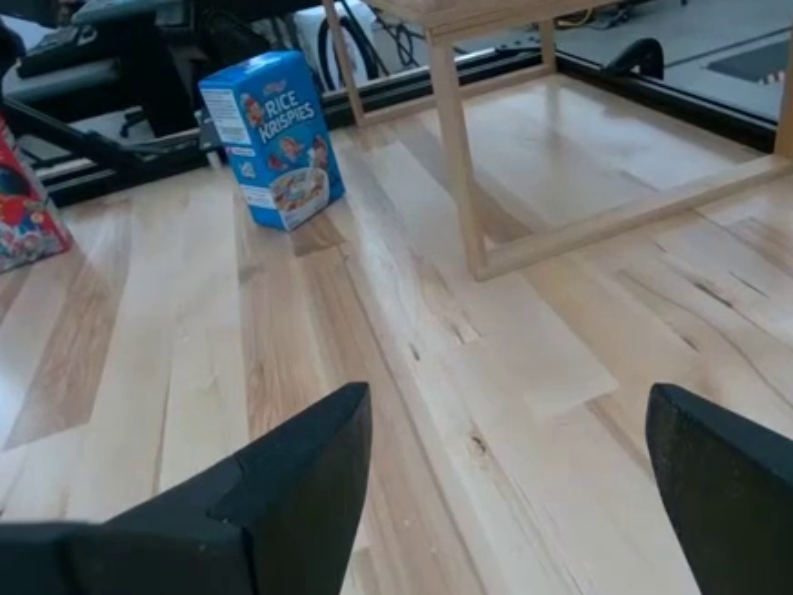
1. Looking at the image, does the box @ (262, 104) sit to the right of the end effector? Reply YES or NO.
NO
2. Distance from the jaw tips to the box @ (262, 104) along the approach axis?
Around 370 mm forward.
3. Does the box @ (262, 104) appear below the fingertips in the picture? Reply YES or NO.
NO.
